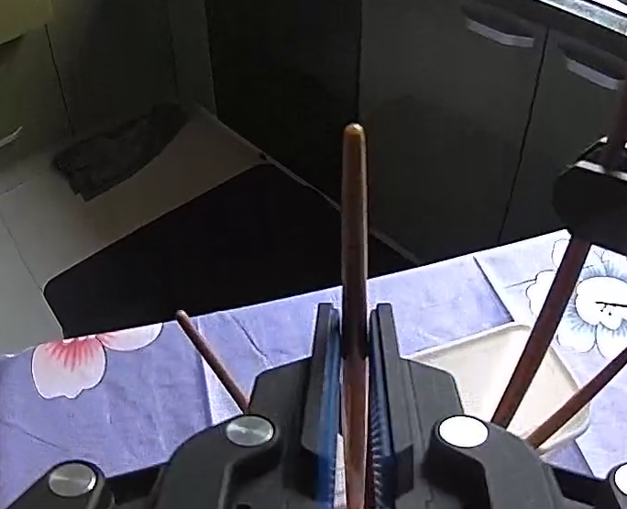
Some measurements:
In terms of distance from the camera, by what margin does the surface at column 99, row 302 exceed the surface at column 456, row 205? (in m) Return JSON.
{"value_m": 0.25}
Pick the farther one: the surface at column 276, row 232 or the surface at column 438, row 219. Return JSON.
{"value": "surface at column 276, row 232"}
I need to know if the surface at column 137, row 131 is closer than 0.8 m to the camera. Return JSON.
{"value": false}
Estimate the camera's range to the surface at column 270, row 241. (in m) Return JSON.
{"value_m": 1.50}
